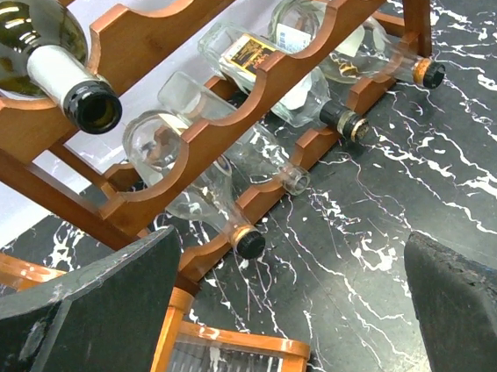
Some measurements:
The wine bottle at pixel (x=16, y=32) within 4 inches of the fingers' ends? no
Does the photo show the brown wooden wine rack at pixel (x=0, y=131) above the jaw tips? yes
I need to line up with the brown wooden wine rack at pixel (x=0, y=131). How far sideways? left: 6.9 inches
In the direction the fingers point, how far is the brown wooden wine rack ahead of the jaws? 3.6 inches
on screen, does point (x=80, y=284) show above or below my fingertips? below
